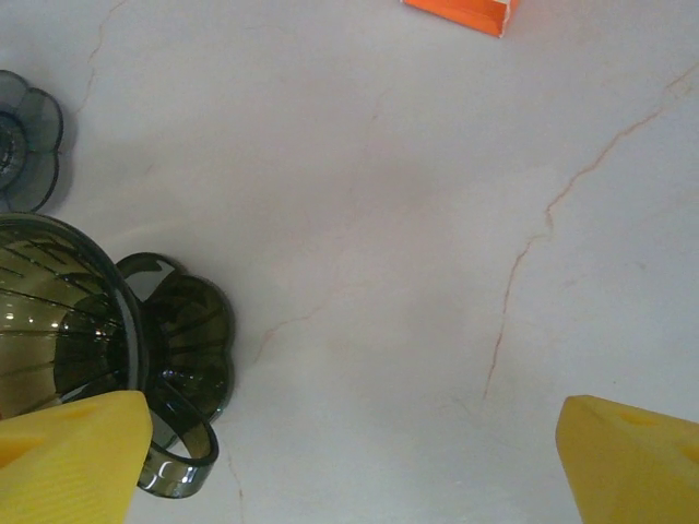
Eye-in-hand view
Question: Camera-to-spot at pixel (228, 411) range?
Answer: 20.7 cm.

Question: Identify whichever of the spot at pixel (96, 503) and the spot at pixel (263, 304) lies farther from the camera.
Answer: The spot at pixel (263, 304).

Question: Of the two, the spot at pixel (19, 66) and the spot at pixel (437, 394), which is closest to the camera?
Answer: The spot at pixel (437, 394).

